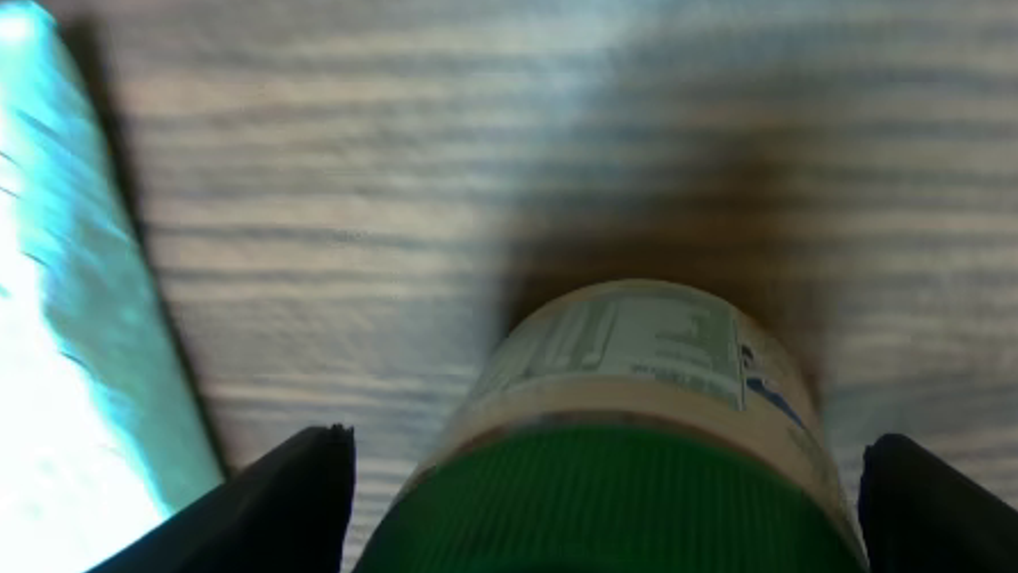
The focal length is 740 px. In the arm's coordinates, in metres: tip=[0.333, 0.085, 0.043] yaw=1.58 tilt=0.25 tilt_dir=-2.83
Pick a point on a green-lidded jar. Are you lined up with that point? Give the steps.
Green-lidded jar: pixel (626, 487)
Where the gripper would land: (632, 326)
Offset right in the image ≈ 0.003 m
Offset up in the image ≈ 0.010 m, ignoring height (the point only appears below the landing spot because of the viewpoint)
Image right, in the arm's axes = (cos(yaw), sin(yaw)) = (cos(1.58), sin(1.58)) = (-0.009, 1.000)
Image up, in the arm's axes = (-sin(yaw), cos(yaw)) = (-1.000, -0.009)
Move = offset right · image right + offset up · image up = 0.003 · (-0.009, 1.000) + 0.010 · (-1.000, -0.009) = (-0.010, 0.003) m
New position = tip + move = (0.333, 0.085) + (-0.010, 0.003) = (0.323, 0.088) m
Distance to move = √((-0.010)² + 0.003²) = 0.010 m
Lined up (within 0.02 m)? 0.010 < 0.02, so yes
